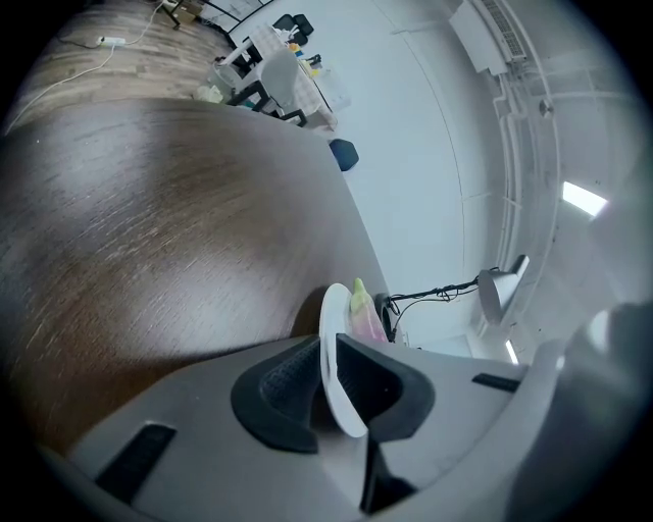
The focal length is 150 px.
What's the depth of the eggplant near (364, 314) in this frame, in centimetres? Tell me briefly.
The eggplant near (364, 314) lies at roughly 15.6 centimetres from the camera.

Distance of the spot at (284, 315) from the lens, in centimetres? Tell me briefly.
The z-distance from the camera to the spot at (284, 315) is 10.3 centimetres.

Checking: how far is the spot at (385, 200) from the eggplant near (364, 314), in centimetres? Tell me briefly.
The eggplant near (364, 314) lies at a distance from the spot at (385, 200) of about 235.0 centimetres.

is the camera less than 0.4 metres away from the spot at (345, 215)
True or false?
true

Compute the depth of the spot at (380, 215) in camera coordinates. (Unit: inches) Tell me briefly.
From where the picture was taken, the spot at (380, 215) is about 90.3 inches away.

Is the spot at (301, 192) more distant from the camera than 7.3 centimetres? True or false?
true

